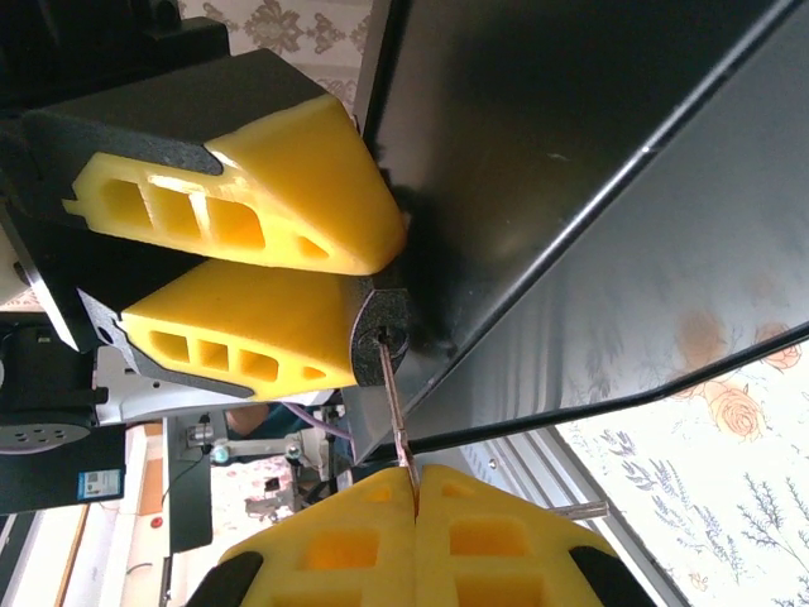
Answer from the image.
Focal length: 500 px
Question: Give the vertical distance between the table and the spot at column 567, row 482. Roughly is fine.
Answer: 0 mm

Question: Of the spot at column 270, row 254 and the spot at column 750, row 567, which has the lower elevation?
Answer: the spot at column 750, row 567

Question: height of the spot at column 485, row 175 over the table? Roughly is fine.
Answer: 178 mm

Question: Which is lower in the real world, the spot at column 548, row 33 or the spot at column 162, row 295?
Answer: the spot at column 548, row 33

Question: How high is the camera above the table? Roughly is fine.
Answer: 219 mm

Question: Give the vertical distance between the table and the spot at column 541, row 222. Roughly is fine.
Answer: 176 mm

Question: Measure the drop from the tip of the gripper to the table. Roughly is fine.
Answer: 190 mm

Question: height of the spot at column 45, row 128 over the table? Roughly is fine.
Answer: 250 mm

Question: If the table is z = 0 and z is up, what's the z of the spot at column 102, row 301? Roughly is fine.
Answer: 251 mm

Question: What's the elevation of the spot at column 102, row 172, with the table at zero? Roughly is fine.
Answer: 241 mm

